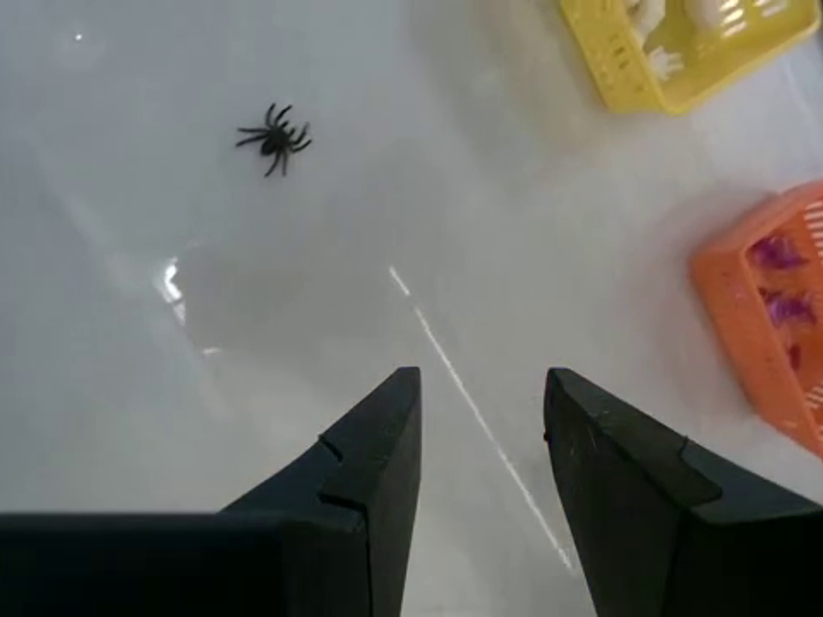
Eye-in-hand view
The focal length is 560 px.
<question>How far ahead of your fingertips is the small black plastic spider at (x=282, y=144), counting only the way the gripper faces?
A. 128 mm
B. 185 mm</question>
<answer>B</answer>
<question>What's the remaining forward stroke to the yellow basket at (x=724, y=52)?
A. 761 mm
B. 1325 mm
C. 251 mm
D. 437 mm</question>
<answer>C</answer>
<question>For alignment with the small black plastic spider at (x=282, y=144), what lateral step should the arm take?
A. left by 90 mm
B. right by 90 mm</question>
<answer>A</answer>
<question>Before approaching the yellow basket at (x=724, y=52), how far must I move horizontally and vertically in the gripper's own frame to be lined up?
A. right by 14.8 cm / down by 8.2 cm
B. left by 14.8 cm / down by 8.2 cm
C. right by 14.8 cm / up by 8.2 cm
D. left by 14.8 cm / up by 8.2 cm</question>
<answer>C</answer>
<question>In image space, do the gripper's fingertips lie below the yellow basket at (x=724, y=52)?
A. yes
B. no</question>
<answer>A</answer>
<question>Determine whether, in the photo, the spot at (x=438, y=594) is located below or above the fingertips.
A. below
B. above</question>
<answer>A</answer>
